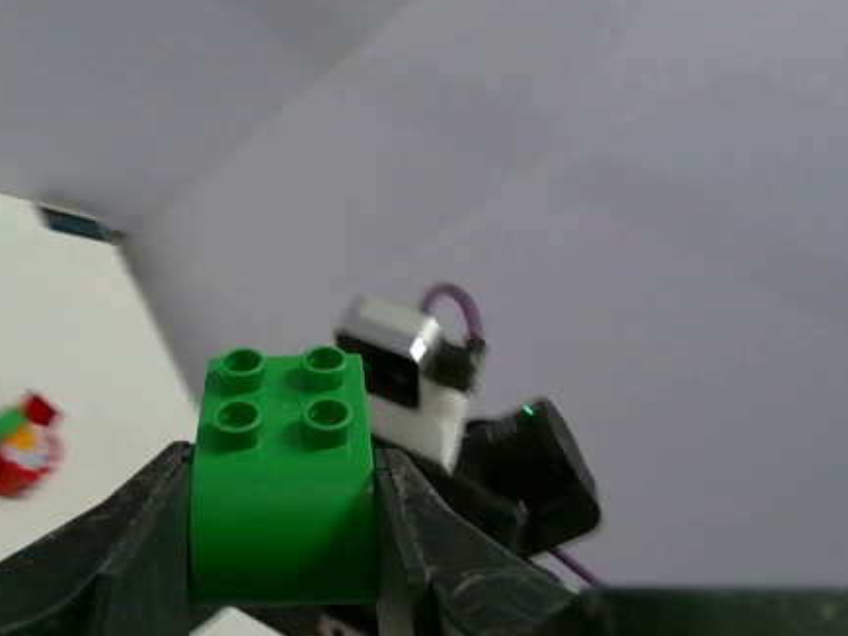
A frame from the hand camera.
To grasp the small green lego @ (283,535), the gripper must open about 3.1cm.
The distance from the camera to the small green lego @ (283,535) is 12.8cm.
